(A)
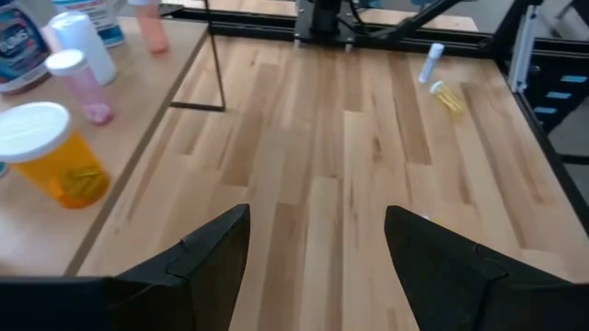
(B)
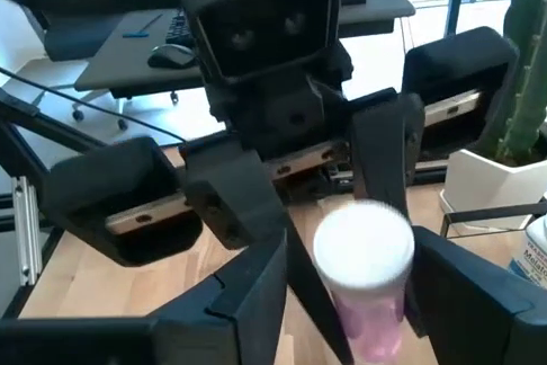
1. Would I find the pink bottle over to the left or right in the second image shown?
Right.
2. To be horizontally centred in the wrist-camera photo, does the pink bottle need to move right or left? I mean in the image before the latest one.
Right.
